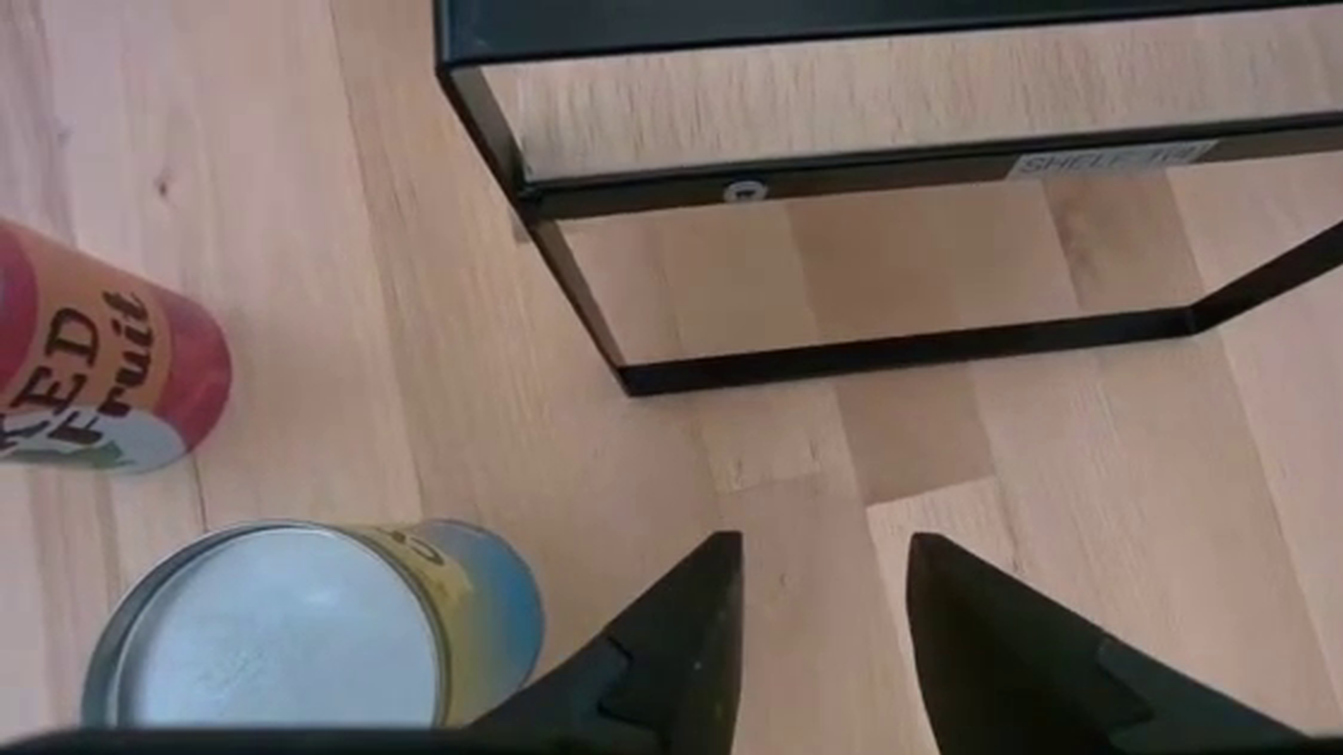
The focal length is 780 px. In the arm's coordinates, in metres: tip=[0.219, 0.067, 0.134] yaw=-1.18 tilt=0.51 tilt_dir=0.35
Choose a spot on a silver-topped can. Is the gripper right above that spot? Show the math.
Silver-topped can: pixel (276, 631)
Going straight down, the gripper lands at: (786, 554)
Error right in the picture ≈ -0.106 m
Error up in the picture ≈ -0.015 m
Picture right, in the arm's axes = (cos(yaw), sin(yaw)) = (cos(-1.18), sin(-1.18)) = (0.381, -0.925)
Picture up, in the arm's axes = (-sin(yaw), cos(yaw)) = (0.925, 0.381)
Move = error right × picture right + error up × picture up = -0.106 × (0.381, -0.925) + (-0.015) × (0.925, 0.381) = (-0.054, 0.092) m
Goal = tip + move = (0.219, 0.067) + (-0.054, 0.092) = (0.165, 0.159) m
Distance to move = √((-0.054)² + 0.092²) = 0.107 m
Lined up (within 0.02 m)? 0.107 ≥ 0.02, so no
